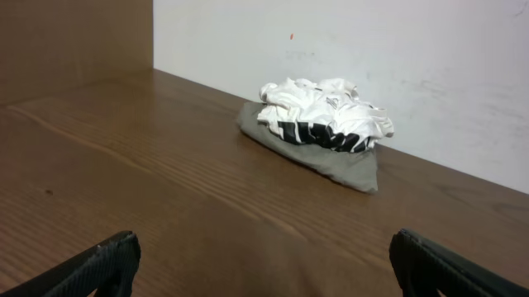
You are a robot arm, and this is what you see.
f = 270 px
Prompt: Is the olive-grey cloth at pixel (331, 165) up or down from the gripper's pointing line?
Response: down

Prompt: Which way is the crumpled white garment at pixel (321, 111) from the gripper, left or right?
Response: right

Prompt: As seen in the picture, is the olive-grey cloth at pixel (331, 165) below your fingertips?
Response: no

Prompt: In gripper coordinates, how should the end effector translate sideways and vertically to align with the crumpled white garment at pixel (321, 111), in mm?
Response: right 91 millimeters, down 66 millimeters

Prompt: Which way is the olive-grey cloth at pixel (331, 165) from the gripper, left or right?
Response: right

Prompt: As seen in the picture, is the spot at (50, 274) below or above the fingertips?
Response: below

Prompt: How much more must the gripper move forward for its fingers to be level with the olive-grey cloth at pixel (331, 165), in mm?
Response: 303 millimeters

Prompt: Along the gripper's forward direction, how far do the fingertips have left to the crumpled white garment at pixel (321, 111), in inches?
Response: 13.8 inches

